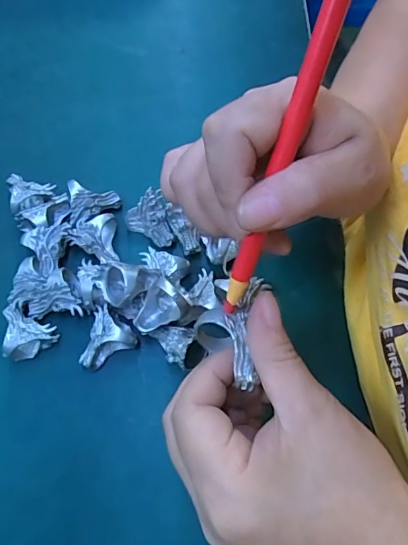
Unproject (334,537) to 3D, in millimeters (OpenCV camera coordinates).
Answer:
(45, 90, 163)

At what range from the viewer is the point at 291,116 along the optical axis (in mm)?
161

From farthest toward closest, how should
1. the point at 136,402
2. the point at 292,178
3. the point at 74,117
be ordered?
the point at 74,117, the point at 136,402, the point at 292,178

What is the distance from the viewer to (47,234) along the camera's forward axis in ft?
0.972

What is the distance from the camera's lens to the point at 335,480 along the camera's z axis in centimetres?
16.6

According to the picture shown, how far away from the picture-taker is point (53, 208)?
1.024ft

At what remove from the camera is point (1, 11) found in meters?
0.399

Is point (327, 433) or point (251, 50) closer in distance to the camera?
point (327, 433)

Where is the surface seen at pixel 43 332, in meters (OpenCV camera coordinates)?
(-0.102, 0.036, 0.281)

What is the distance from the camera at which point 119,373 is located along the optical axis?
0.950 ft

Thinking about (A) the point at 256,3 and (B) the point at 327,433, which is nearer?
(B) the point at 327,433

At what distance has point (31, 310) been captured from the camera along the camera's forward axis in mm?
291

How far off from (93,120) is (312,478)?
0.989 feet

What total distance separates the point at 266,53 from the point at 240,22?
0.040m

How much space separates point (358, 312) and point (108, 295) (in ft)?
0.501

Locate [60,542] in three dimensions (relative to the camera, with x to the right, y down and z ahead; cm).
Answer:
(-8.1, 15.0, 26.2)

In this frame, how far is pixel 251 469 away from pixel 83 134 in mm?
279

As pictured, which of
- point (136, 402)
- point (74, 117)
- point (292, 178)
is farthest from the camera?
point (74, 117)

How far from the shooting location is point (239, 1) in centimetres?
38.1

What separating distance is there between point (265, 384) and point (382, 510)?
5.7 cm

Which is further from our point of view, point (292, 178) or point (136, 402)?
point (136, 402)

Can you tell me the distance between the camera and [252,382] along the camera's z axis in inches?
7.61

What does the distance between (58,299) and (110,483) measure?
114mm
